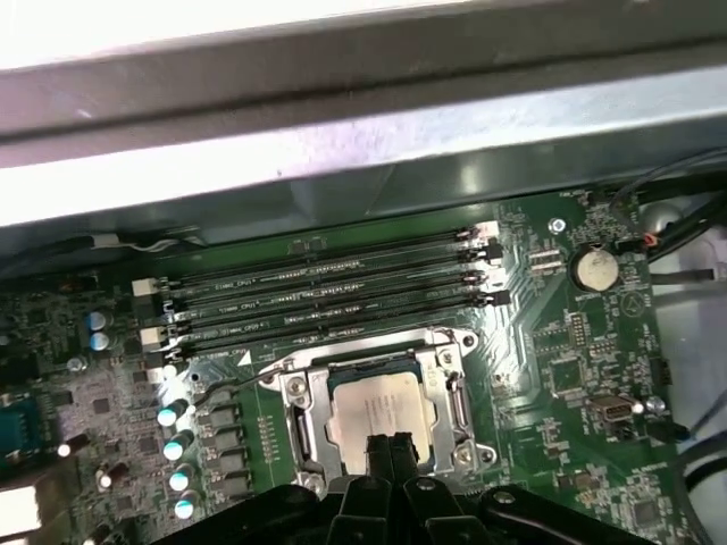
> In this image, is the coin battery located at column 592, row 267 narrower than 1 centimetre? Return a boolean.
False
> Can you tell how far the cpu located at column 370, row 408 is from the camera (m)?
0.203 metres, roughly.
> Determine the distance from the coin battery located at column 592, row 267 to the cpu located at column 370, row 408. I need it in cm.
It's about 12.4 centimetres.
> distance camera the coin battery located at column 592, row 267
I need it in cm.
Roughly 21.3 centimetres from the viewpoint.
